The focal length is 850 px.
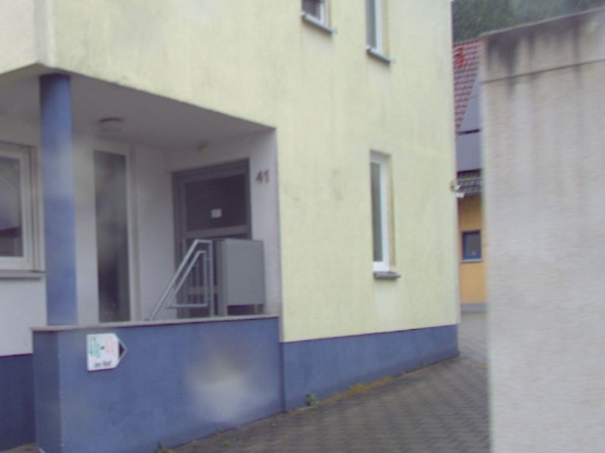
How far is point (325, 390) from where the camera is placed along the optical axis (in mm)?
9981

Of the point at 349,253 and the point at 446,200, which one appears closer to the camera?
the point at 349,253

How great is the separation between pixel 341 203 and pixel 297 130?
49.6 inches

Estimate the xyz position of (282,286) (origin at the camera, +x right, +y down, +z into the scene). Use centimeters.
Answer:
(-21, 62, 938)

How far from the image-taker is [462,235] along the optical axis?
14592mm

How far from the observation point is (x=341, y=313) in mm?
10535

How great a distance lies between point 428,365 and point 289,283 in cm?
417

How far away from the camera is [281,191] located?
948cm

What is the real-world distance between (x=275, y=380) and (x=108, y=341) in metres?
2.78

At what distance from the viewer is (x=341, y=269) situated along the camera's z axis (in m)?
10.6

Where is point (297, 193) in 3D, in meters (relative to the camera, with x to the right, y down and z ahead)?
(-0.07, -0.35, 9.77)

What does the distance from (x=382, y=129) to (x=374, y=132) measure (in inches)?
11.1

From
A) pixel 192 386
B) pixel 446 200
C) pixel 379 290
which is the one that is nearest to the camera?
pixel 192 386

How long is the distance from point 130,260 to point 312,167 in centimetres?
231

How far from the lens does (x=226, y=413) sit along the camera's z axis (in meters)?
8.23

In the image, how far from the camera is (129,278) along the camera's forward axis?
9519mm

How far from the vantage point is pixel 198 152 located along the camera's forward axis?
32.7ft

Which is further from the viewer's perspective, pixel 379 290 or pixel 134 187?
pixel 379 290

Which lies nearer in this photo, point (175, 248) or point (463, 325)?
point (175, 248)

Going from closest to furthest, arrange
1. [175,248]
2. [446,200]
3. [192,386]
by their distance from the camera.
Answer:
[192,386]
[175,248]
[446,200]

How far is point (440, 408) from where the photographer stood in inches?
377

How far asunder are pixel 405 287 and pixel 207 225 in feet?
10.0

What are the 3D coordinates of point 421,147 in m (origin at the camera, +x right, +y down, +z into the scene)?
(1.63, -1.08, 13.25)
